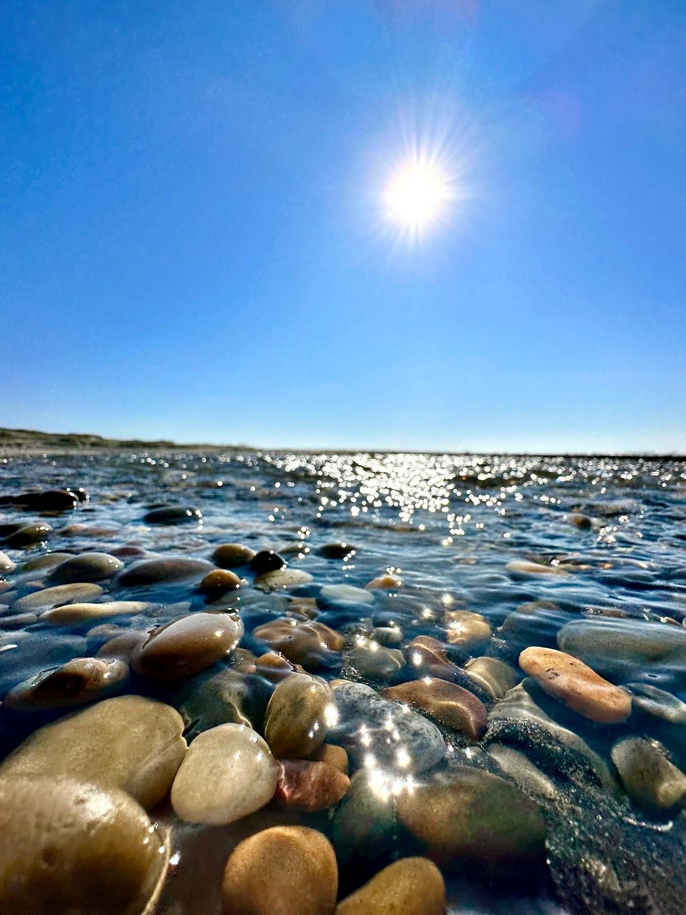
Does the spot at [616, 777] sit beyond the 100 mm mark from the camera? Write 1 for yes and 0 for no.
1
Which of the tan pebble seen at [576, 684] or the pebble seen at [475, 823] is the shorter distance from the camera?
the pebble
The spot at [405, 767] is how far from the camera (mm)?
It's roughly 205 mm from the lens.
Let me check the distance from the pebble seen at [475, 823] to the tan pebble seen at [576, 684]. (Unit: mm)
I'd say 111 mm.
What's the z-distance of the spot at [100, 750] from the camera (mm)?
201 mm or so.
